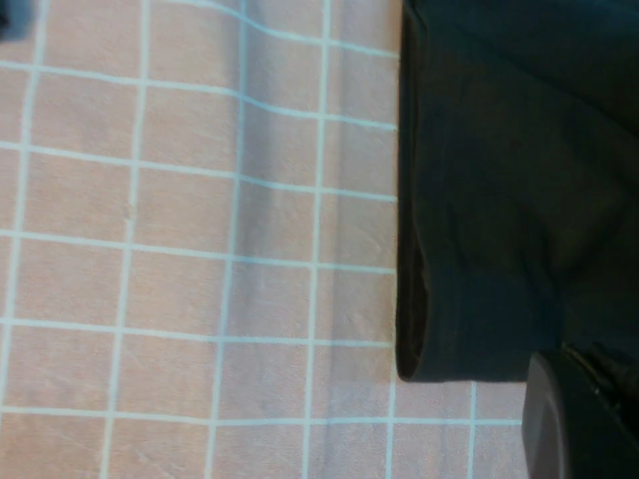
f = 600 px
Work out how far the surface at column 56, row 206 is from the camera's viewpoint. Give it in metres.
The camera is 0.288 m from the surface at column 56, row 206.

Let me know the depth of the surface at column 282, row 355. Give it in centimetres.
I'd estimate 30.8 cm.

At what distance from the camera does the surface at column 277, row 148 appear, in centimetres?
It's roughly 31.3 cm from the lens.

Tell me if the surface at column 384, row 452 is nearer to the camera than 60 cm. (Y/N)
Y

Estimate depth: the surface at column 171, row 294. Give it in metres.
Looks like 0.297 m.

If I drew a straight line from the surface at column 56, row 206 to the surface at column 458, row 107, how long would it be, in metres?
Best guess: 0.213 m.

